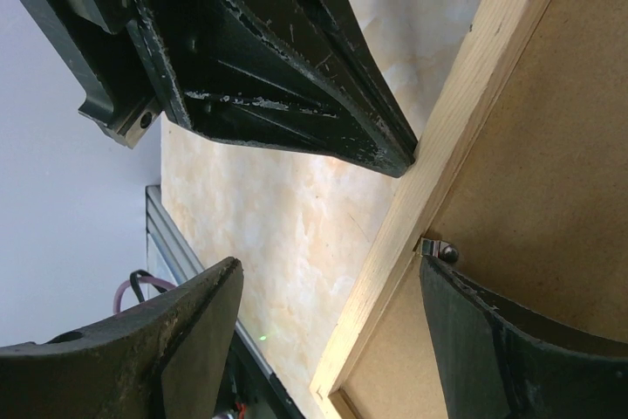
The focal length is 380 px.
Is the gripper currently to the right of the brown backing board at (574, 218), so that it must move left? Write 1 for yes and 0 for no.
0
